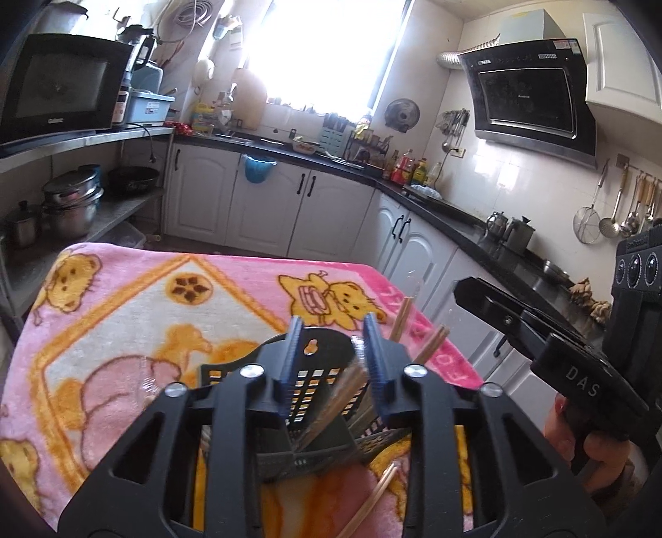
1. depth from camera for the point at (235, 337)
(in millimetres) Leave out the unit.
353
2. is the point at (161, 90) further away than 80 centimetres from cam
yep
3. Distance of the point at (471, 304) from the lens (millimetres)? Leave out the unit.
131
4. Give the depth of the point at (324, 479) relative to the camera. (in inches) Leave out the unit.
8.0
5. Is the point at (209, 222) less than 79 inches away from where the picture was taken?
yep
